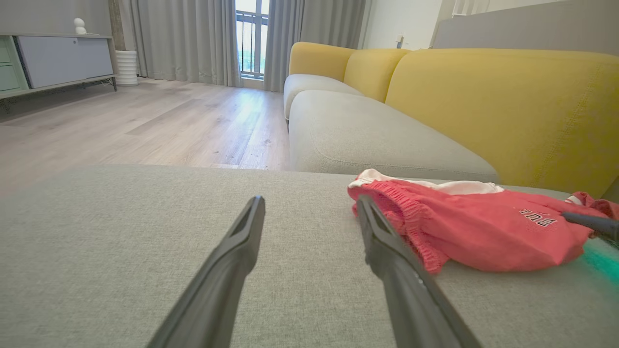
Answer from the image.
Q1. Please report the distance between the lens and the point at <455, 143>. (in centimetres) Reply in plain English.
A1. Depth: 77.8 cm.

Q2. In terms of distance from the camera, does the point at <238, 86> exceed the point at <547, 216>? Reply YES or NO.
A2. YES

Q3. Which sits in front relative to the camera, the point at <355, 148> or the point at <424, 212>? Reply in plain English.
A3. It's the point at <424, 212>.

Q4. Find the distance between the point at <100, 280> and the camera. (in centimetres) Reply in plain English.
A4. Roughly 17.6 cm.

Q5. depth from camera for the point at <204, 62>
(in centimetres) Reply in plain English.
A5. Close to 321.4 cm.

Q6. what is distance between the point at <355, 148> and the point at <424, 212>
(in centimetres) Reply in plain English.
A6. approx 39.7 cm

